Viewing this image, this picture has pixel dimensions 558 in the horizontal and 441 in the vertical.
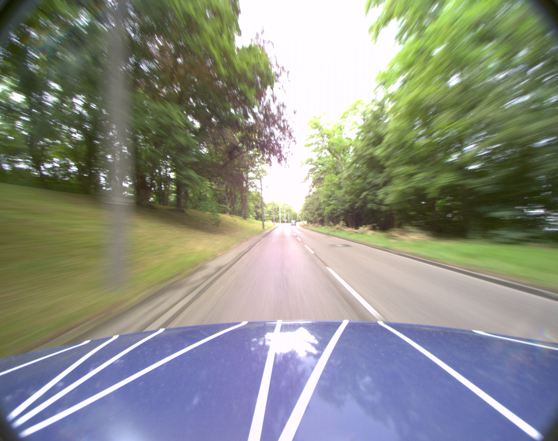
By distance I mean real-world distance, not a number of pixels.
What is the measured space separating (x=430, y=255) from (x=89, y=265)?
10.4 meters

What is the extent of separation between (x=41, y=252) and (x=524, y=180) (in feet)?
48.7

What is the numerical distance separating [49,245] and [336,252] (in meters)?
10.2

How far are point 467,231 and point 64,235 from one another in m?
17.5

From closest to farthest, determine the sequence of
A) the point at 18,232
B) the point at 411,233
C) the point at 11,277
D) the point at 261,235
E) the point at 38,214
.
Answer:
the point at 11,277, the point at 18,232, the point at 38,214, the point at 411,233, the point at 261,235

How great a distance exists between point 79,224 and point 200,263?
457cm

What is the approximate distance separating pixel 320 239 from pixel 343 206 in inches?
293

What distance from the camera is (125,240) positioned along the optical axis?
766 centimetres

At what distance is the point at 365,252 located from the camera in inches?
383

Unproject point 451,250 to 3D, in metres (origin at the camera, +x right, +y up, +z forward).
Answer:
(6.07, -0.97, 6.94)

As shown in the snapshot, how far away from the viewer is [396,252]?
8.48 metres

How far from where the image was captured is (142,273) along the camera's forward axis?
5.42 meters

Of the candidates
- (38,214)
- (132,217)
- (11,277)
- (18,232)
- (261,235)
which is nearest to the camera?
(11,277)

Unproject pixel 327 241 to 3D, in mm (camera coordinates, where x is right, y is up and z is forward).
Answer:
(3574, -1444, 14817)

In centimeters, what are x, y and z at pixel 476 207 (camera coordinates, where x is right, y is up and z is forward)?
(901, 68, 899)

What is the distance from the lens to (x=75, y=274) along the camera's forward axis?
4.56m

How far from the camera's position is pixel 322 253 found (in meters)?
9.58

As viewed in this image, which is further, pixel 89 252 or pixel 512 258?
pixel 89 252

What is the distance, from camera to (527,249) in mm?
6649

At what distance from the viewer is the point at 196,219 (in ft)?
63.5

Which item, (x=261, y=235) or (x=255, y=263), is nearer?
(x=255, y=263)

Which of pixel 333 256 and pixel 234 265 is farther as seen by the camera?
pixel 333 256

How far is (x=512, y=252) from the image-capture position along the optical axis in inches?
233
